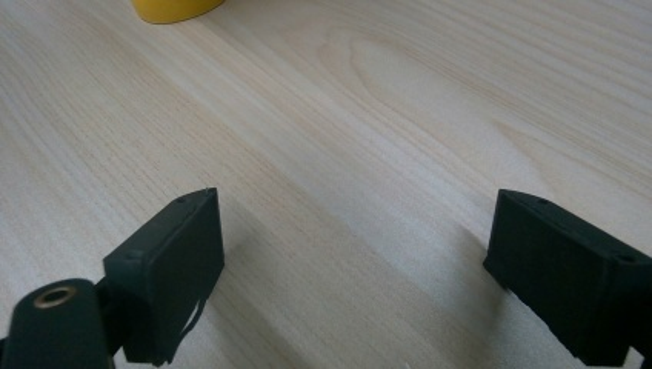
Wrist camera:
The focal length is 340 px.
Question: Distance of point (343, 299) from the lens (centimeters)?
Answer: About 9.6 centimeters.

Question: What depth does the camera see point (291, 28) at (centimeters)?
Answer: About 15.3 centimeters.

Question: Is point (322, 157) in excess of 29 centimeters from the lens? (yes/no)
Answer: No.

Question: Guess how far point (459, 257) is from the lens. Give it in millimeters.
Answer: About 101 millimeters.

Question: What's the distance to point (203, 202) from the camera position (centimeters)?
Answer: About 7.8 centimeters.

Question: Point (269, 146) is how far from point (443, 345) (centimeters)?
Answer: About 8.4 centimeters.

